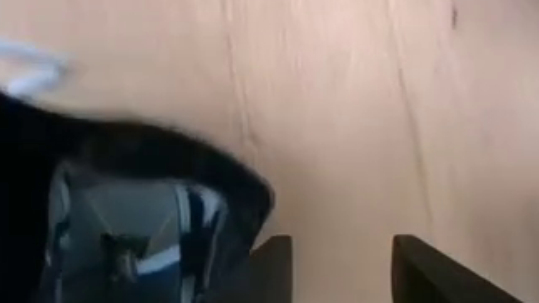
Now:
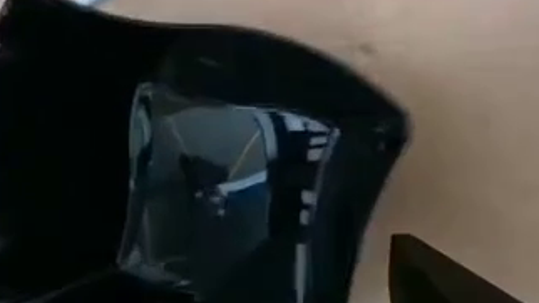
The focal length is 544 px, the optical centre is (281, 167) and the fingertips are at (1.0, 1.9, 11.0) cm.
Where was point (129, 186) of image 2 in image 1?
[47, 250]
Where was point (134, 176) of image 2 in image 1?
[51, 242]
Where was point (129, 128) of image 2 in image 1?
[49, 198]
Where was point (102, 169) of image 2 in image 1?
[23, 236]
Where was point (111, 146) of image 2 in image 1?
[30, 213]
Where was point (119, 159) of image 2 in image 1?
[37, 226]
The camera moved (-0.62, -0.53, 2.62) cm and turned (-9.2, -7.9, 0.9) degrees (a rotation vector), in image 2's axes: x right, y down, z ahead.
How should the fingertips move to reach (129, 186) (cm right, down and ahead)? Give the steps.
Match in image 1: (47, 250)
Lens distortion: small
Corrected for the turn = (47, 250) rotated by (9.2, 7.9, -0.9) degrees = (134, 163)
Parallax in y = 163 - 186 = -23 px
Pixels from centre = 163 - 167 = -4 px
Depth = (focal length * move down - pixels from centre * move ahead) / parallax = (544 * (-0.53) - (-4) * 2.62) / (-23) = (-288.32 - (-10.48)) / (-23) = -277.84 / (-23) = 12.1 cm
Right of the camera = (x - centre x) * depth / focal length = (129 - 281) * 12.1 / 544 = -3.4 cm
Down from the camera = (y - centre y) * depth / focal length = (186 - 167) * 12.1 / 544 = 0.4 cm
Offset = (right, down, depth) - fingertips = (-3.4, 0.4, 12.1) - (1.0, 1.9, 11.0) = (-4.4, -1.5, 1.1) cm
Between the fingers? no
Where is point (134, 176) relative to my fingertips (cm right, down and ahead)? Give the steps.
Match in image 1: (51, 242)
Lens distortion: small
Corrected for the turn = (51, 242) rotated by (9.2, 7.9, -0.9) degrees = (137, 155)
Parallax in y = 155 - 176 = -21 px
Pixels from centre = 155 - 167 = -12 px
Depth = (focal length * move down - pixels from centre * move ahead) / parallax = (544 * (-0.53) - (-12) * 2.62) / (-21) = (-288.32 - (-31.44)) / (-21) = -256.88 / (-21) = 12.2 cm
Right of the camera = (x - centre x) * depth / focal length = (134 - 281) * 12.2 / 544 = -3.3 cm
Down from the camera = (y - centre y) * depth / focal length = (176 - 167) * 12.2 / 544 = 0.2 cm
Offset = (right, down, depth) - fingertips = (-3.3, 0.2, 12.2) - (1.0, 1.9, 11.0) = (-4.3, -1.7, 1.2) cm
Between the fingers? no
